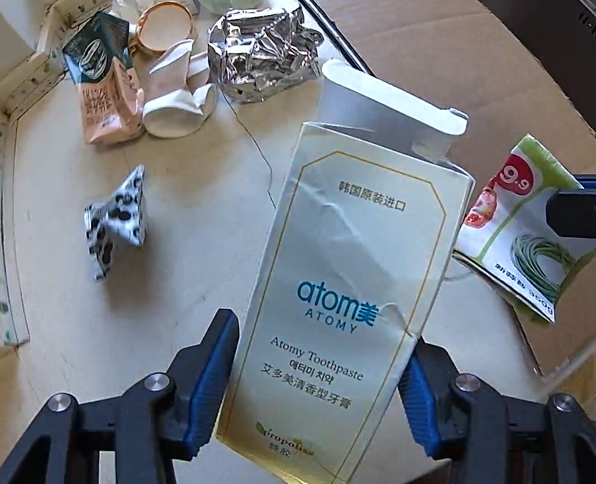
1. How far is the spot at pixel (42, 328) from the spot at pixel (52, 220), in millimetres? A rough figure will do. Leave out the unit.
86
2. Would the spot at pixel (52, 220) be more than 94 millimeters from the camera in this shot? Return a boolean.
True
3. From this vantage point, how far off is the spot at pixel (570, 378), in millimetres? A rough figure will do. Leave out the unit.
164
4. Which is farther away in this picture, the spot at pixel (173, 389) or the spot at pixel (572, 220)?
spot at pixel (572, 220)
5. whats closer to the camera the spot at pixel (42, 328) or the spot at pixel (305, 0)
spot at pixel (42, 328)
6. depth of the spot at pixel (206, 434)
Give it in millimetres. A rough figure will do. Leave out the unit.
74
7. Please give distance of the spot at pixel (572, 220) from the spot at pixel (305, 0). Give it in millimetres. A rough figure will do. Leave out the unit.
275
